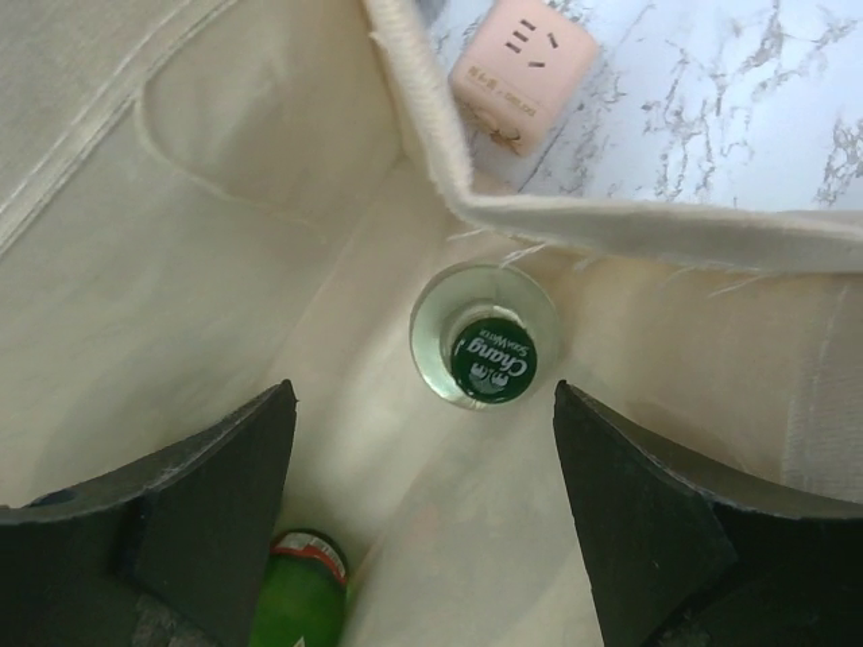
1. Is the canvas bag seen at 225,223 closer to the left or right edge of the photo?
left
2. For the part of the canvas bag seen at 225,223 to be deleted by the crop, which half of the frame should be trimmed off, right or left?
left
